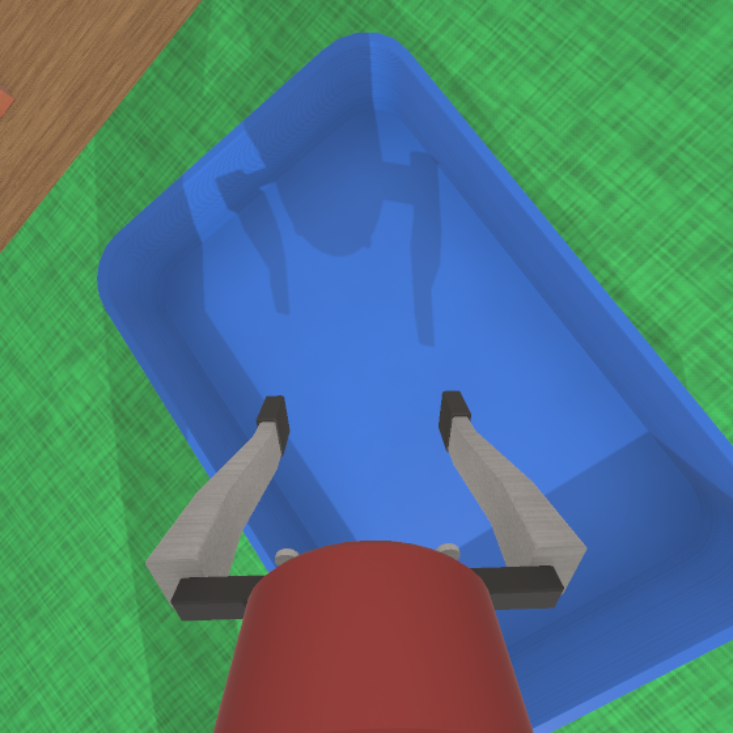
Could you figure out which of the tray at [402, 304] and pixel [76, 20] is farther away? pixel [76, 20]
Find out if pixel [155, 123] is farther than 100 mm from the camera yes
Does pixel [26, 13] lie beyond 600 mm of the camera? yes
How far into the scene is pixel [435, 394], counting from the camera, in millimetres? 174
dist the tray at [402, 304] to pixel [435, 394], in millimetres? 52
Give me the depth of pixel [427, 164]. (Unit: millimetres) 176
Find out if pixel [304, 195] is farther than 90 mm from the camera yes
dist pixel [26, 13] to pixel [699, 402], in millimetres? 1971
